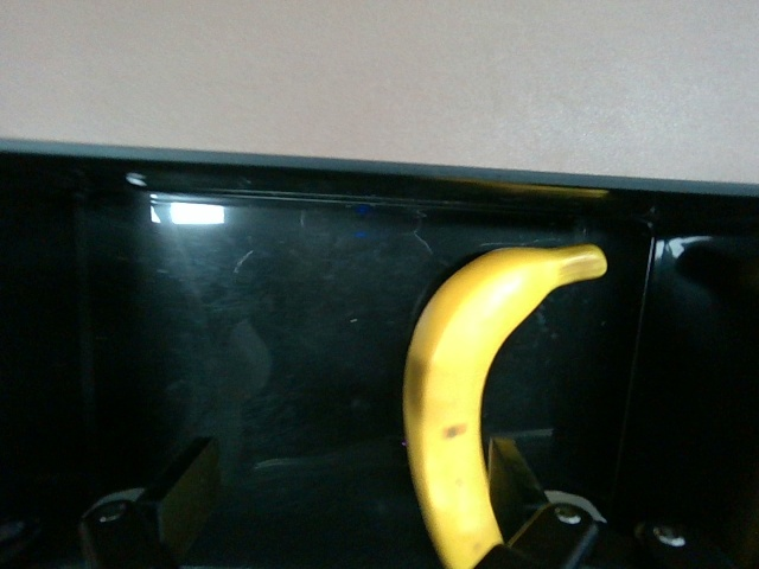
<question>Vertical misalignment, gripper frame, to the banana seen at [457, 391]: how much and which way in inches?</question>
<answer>0.4 inches up</answer>
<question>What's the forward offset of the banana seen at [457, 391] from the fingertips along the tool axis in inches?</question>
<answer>1.9 inches</answer>
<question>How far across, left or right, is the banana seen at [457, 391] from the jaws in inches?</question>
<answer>1.7 inches right</answer>
